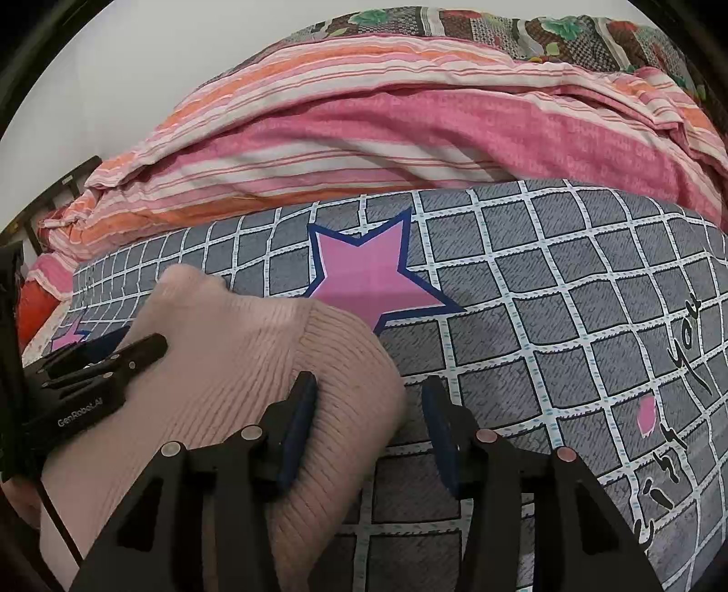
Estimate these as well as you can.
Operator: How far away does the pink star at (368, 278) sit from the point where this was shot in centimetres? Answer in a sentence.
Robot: It's about 19.2 centimetres away.
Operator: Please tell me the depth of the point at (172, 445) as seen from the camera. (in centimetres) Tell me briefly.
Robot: Roughly 6.4 centimetres from the viewpoint.
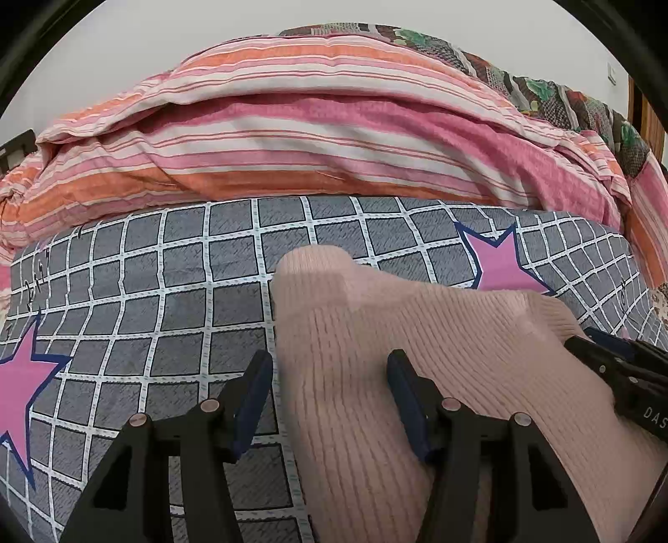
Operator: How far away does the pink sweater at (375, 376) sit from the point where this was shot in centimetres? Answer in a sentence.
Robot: It's about 10.6 centimetres away.
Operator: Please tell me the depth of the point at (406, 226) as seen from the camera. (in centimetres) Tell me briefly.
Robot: Roughly 20.3 centimetres from the viewpoint.
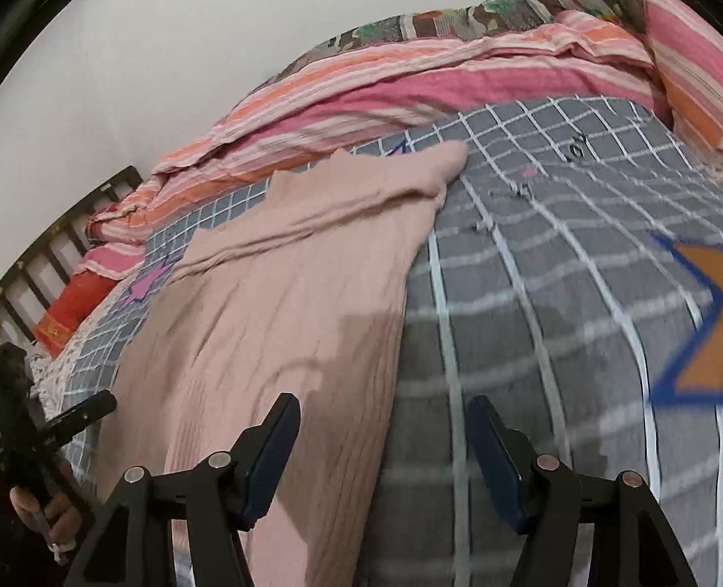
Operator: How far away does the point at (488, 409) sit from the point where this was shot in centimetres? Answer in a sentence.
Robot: It's about 9.2 centimetres away.
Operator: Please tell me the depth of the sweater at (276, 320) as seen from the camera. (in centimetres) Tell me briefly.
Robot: Roughly 18.4 centimetres from the viewpoint.
